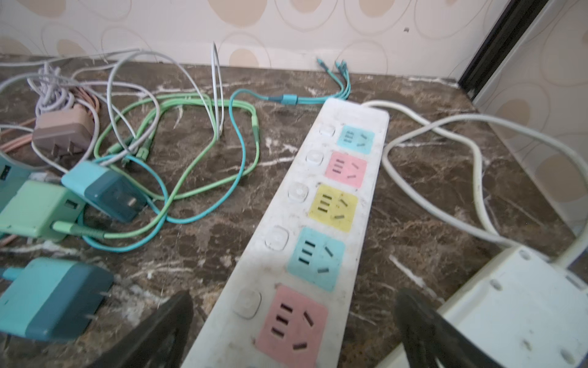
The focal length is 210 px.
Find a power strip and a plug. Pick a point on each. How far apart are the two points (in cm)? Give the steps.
Power strip: at (276, 321), depth ≈ 12.7 cm
Plug: at (99, 184), depth ≈ 16.2 cm
Gap in the image plane ≈ 16.3 cm
Depth gap = 16.2 − 12.7 = 3.5 cm
Total distance = √(gap in the image plane² + depth gap²) = √(16.3² + 3.5²) = 16.7 cm
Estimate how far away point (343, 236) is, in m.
0.16
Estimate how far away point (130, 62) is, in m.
0.36
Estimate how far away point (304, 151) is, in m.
0.21
